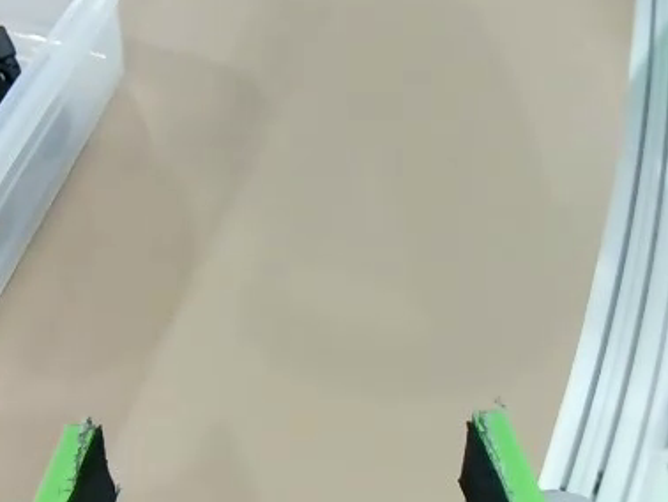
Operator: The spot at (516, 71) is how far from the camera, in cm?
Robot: 46.5 cm.
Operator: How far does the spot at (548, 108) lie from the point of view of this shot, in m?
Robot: 0.453 m.
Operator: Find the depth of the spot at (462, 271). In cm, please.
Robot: 39.4 cm.
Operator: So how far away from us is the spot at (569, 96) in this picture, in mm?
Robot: 460 mm.
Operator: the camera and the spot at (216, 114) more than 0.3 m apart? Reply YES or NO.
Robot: YES.
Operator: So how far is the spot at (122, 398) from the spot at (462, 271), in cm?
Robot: 21.8 cm.
